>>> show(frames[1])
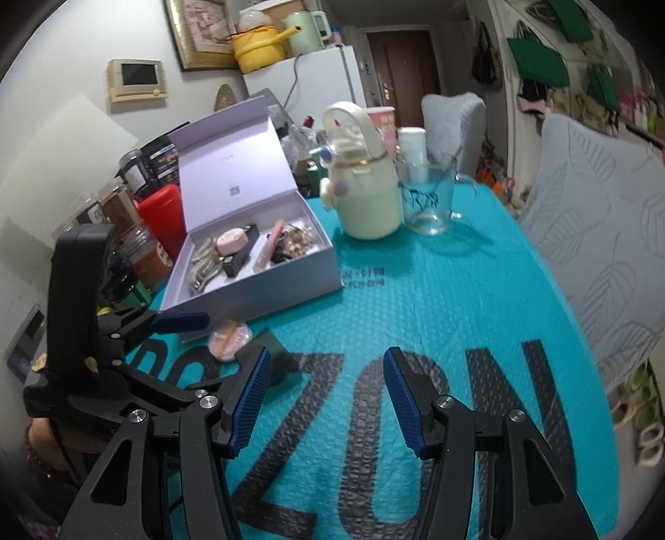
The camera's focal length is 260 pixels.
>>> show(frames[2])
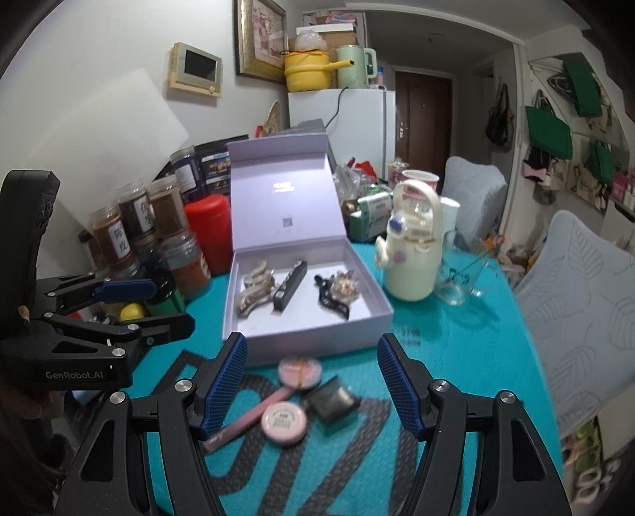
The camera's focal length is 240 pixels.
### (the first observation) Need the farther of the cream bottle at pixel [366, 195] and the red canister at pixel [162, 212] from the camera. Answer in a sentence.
My answer is the red canister.

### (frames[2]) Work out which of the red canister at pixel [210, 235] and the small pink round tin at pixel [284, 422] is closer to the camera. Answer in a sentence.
The small pink round tin is closest.

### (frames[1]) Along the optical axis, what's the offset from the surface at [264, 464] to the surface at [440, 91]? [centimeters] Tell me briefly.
247 cm more distance.

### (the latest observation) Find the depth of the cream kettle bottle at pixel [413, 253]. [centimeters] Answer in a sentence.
It's 34 cm away.

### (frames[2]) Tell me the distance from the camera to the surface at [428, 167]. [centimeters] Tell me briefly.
Around 339 cm.

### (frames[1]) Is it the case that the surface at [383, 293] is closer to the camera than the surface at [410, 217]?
Yes

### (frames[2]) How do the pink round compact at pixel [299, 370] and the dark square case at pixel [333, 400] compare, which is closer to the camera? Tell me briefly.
Going with the dark square case.

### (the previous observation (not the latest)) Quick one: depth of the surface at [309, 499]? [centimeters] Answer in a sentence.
It's about 14 cm away.

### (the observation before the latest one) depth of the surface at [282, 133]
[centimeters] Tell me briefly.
Approximately 64 cm.

